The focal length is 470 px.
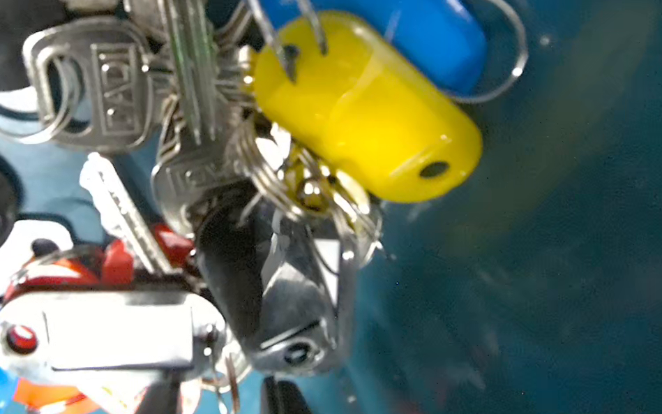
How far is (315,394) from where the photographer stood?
0.396 ft

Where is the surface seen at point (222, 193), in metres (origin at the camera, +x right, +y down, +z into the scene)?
(-0.019, -0.002, 0.081)

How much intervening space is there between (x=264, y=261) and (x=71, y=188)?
39mm

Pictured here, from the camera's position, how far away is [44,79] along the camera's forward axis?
0.207ft

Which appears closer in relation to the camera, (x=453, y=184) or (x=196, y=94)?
(x=196, y=94)

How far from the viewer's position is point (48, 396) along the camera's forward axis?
101 millimetres

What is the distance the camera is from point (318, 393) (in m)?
0.121

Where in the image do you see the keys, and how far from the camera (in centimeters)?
(147, 91), 7.0 centimeters

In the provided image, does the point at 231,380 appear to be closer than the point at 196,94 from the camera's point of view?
No

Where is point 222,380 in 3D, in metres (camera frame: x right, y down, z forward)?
(-0.024, 0.035, 0.104)

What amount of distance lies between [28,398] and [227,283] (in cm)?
6.1

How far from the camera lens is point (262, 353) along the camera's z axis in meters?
0.093

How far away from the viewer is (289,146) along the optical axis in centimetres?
7.9

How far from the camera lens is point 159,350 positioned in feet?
0.308

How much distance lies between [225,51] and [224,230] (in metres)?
0.029

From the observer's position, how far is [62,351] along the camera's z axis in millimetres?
89

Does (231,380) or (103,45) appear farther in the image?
(231,380)

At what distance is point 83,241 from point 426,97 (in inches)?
2.75
